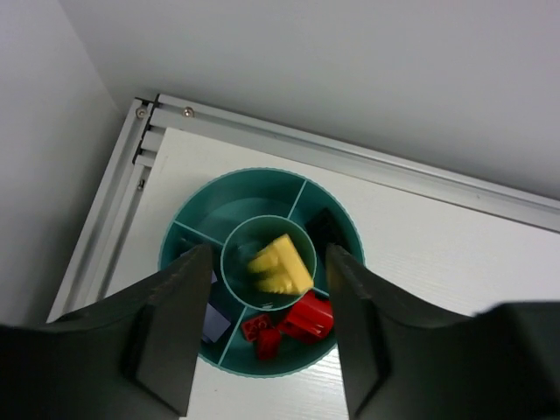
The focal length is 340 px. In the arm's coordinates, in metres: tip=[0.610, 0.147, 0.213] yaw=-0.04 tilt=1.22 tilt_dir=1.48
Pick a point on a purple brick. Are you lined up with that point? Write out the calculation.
Purple brick: at (215, 320)
Spot straight below the gripper: (247, 296)
Gap right in the picture: about -0.027 m
Gap up in the picture: about -0.024 m
Picture right, in the arm's axes = (cos(yaw), sin(yaw)) = (cos(-0.04), sin(-0.04)) = (0.999, -0.040)
Picture up, in the arm's axes = (-sin(yaw), cos(yaw)) = (0.040, 0.999)
Move = gap right * picture right + gap up * picture up = -0.027 * (0.999, -0.040) + (-0.024) * (0.040, 0.999) = (-0.028, -0.023) m
Goal = tip + move = (0.610, 0.147) + (-0.028, -0.023) = (0.582, 0.124) m
Length of the move = sqrt((-0.028)^2 + (-0.023)^2) = 0.036 m
Lined up (within 0.02 m)? 0.036 >= 0.02, so no
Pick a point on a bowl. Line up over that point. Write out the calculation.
Bowl: at (262, 172)
Spot straight below the gripper: (247, 296)
Gap right in the picture: about 0.005 m
Gap up in the picture: about 0.084 m
Picture right, in the arm's axes = (cos(yaw), sin(yaw)) = (cos(-0.04), sin(-0.04)) = (0.999, -0.040)
Picture up, in the arm's axes = (-sin(yaw), cos(yaw)) = (0.040, 0.999)
Move = gap right * picture right + gap up * picture up = 0.005 * (0.999, -0.040) + 0.084 * (0.040, 0.999) = (0.008, 0.084) m
Goal = tip + move = (0.610, 0.147) + (0.008, 0.084) = (0.618, 0.231) m
Length of the move = sqrt(0.008^2 + 0.084^2) = 0.084 m
Already lined up (within 0.02 m)? 0.084 >= 0.02, so no
